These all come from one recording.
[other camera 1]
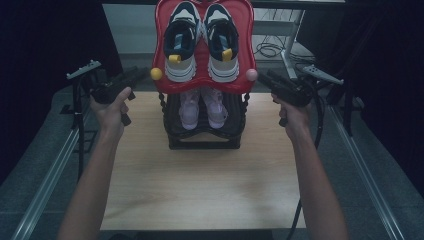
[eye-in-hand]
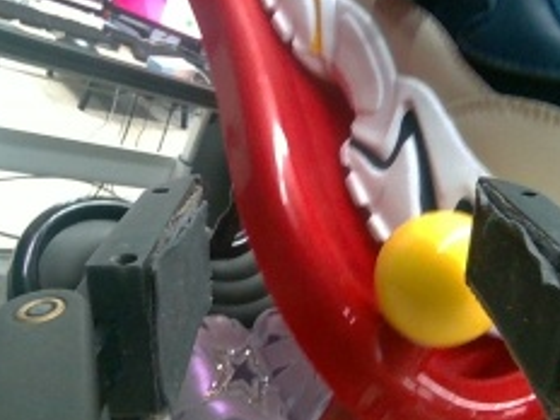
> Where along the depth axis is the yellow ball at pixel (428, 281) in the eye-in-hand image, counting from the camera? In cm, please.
11.7 centimeters
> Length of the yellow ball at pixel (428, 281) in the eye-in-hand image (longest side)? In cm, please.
3.0 centimeters
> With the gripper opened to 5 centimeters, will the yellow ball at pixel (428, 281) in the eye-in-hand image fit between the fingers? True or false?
true
